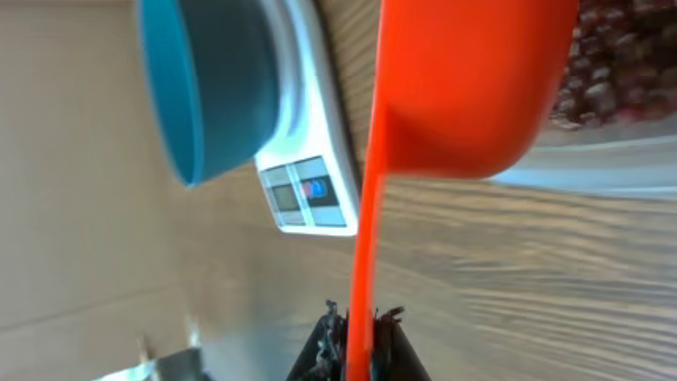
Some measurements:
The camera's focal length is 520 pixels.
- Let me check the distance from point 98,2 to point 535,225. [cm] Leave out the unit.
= 109.9
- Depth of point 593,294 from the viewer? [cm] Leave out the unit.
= 21.5
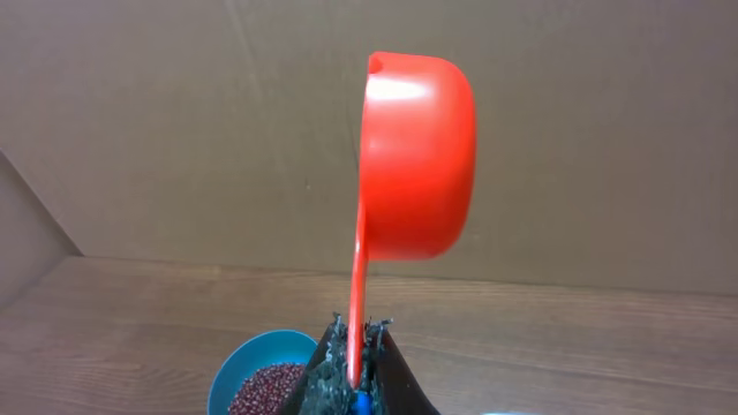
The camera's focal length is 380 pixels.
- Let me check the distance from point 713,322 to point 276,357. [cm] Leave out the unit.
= 69.5
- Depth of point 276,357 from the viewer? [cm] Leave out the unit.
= 58.9
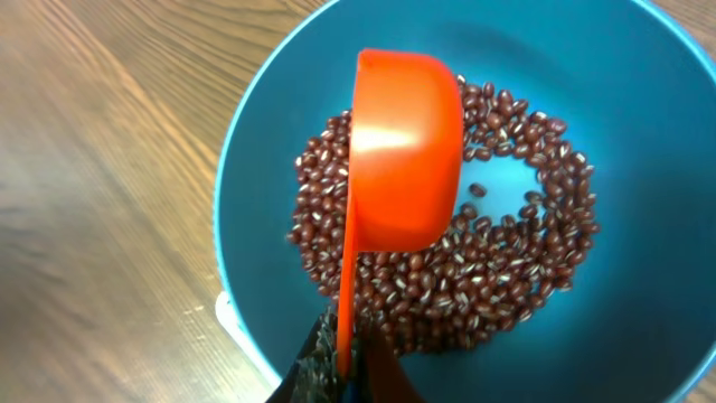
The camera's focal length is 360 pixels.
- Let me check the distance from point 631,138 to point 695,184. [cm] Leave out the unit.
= 2.9
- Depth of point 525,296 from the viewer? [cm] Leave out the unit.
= 15.7
